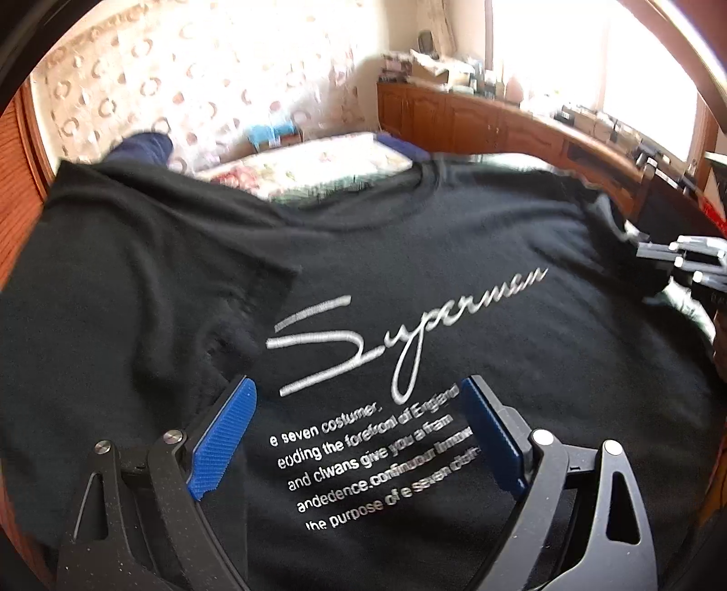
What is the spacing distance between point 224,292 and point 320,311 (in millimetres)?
53

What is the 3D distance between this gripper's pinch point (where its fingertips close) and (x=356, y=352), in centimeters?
1.3

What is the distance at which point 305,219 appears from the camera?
205 mm

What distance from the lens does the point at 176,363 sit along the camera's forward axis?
9.5 centimetres

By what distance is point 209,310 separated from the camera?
121mm

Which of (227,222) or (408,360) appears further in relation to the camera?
(227,222)

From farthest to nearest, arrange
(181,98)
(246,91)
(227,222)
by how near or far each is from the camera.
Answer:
(246,91), (181,98), (227,222)

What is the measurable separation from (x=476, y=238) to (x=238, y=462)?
0.206 metres

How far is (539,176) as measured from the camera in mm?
247

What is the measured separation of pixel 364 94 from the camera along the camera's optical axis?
5.258 feet

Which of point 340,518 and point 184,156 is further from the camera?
point 184,156

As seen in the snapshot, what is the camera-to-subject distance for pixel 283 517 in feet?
0.277

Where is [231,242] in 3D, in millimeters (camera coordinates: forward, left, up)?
(154, 75, 38)

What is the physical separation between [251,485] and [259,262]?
0.117 meters

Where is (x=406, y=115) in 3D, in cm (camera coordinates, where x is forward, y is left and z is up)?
(154.4, -33.2, 126.5)

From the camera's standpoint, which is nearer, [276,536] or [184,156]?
[276,536]

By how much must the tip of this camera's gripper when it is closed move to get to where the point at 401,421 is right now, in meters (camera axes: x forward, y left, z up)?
(-0.016, -0.020, -0.016)

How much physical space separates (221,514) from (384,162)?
107.5 centimetres

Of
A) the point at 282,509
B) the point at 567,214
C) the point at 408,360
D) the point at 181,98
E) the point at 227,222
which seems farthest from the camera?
the point at 181,98

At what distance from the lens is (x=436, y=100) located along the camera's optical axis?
1.263 metres

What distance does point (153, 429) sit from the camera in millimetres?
76

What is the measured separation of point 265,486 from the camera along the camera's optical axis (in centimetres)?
9.3

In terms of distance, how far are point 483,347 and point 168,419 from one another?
5.87 inches

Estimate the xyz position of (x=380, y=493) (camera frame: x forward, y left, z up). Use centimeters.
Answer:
(9.2, -0.9, -7.4)

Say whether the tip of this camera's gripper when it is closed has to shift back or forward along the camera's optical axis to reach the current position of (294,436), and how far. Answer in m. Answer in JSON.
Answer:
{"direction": "back", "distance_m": 0.022}

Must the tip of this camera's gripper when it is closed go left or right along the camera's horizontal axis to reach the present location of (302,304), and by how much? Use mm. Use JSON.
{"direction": "left", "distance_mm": 30}

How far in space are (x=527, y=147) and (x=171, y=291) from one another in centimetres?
140.2
